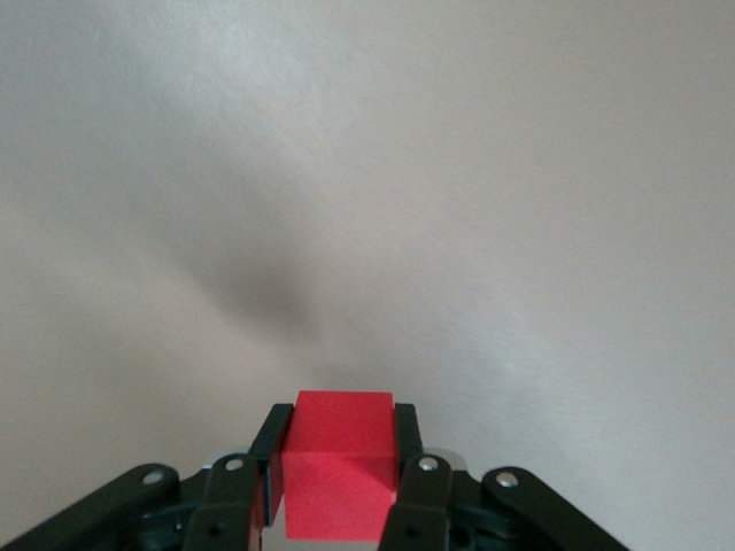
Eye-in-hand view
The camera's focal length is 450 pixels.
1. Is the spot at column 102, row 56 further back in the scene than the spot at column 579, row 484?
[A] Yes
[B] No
[B] No
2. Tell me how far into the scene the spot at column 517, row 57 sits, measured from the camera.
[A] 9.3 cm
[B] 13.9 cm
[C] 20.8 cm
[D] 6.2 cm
[C] 20.8 cm
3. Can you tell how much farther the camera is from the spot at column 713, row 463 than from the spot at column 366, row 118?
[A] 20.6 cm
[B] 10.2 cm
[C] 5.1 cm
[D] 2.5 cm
[C] 5.1 cm
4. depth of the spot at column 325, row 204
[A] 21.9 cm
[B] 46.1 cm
[A] 21.9 cm
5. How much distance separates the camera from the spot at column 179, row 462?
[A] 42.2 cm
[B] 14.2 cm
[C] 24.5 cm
[C] 24.5 cm
